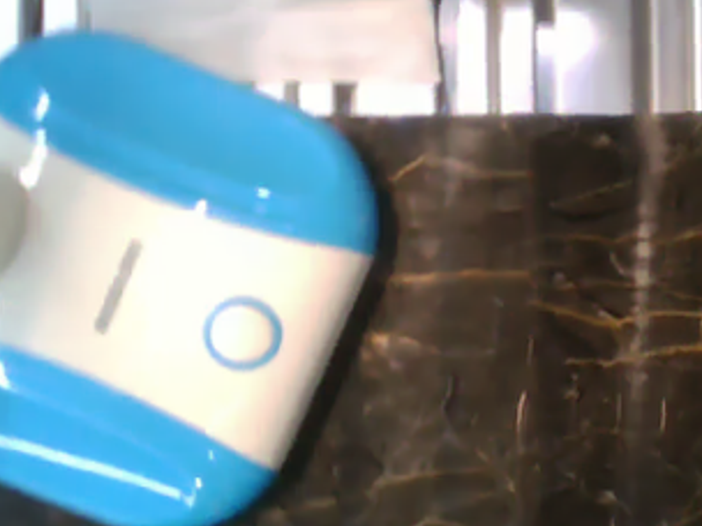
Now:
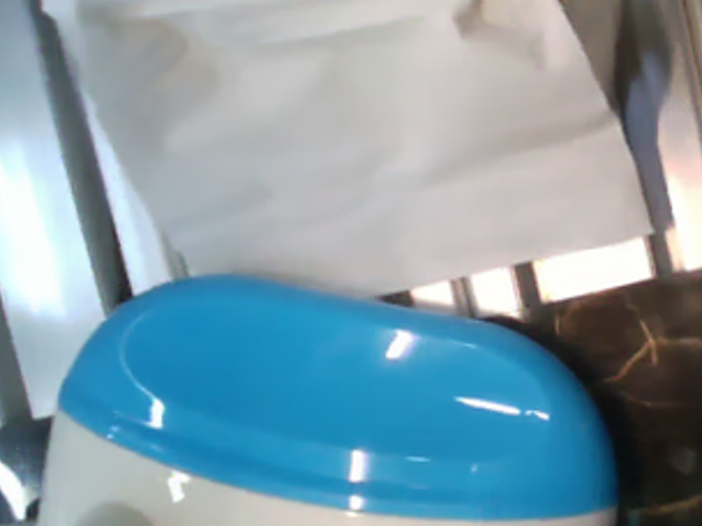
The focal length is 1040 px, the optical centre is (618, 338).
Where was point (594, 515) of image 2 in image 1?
[356, 255]
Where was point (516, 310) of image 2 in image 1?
[329, 114]
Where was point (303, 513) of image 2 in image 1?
[139, 202]
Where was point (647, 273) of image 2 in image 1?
[430, 109]
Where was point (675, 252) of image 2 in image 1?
[453, 100]
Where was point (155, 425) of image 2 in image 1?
[41, 119]
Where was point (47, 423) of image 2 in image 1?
out of view
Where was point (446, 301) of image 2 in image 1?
[278, 97]
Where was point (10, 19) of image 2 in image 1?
out of view
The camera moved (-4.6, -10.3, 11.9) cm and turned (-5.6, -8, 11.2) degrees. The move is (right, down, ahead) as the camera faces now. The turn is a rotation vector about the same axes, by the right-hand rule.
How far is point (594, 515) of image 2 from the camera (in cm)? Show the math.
Match in image 1: (356, 255)
Lens distortion: small
Without the rotation = (356, 255) rotated by (5.6, 8, -11.2) degrees = (483, 194)
Parallax in y = 194 - 515 = -321 px
Pixels from centre = 194 - 338 = -144 px
Depth = (focal length × move down - pixels from centre × move ahead) / parallax = (1040 × (-10.3) - (-144) × 11.9) / (-321) = (-10712 - (-1713.6)) / (-321) = -8998.4 / (-321) = 28.0 cm
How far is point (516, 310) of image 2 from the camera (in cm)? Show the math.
Match in image 1: (329, 114)
Lens distortion: small
Without the rotation = (329, 114) rotated by (5.6, 8, -11.2) degrees = (428, 61)
Parallax in y = 61 - 310 = -249 px
Pixels from centre = 61 - 338 = -277 px
Depth = (focal length × move down - pixels from centre × move ahead) / parallax = (1040 × (-10.3) - (-277) × 11.9) / (-249) = (-10712 - (-3296.3)) / (-249) = -7415.7 / (-249) = 29.8 cm
